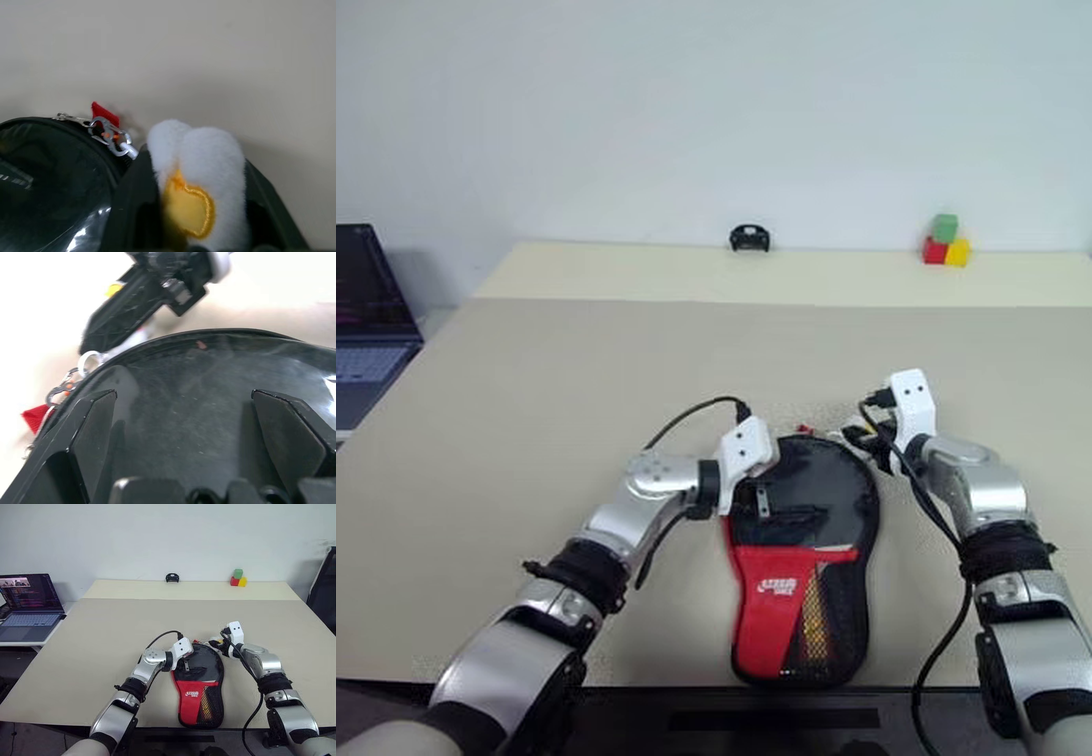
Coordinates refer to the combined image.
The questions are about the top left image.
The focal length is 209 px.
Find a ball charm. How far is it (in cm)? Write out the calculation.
Pixel: (197, 177)
Edge pixels: (158, 188), (245, 182)
Span in pixels = √((245 − 158)² + (188 − 182)²) = 87 px
Physical span ≈ 2.7 cm
Distance = focal length × physical span ÷ span in pixels = 209 × 2.7 ÷ 87 = 6.5 cm
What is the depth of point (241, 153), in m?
0.073
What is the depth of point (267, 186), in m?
0.065
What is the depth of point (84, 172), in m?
0.100
